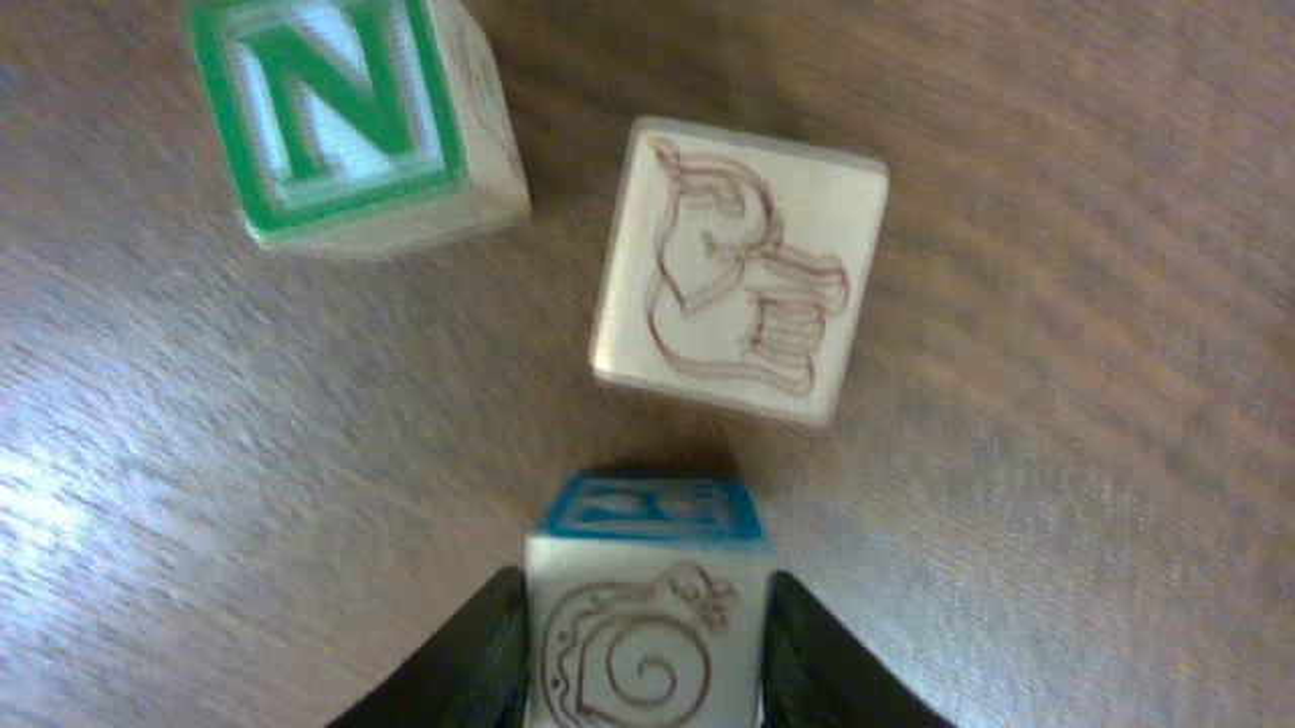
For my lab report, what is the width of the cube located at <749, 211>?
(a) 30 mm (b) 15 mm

(a)

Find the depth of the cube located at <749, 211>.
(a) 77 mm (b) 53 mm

(a)

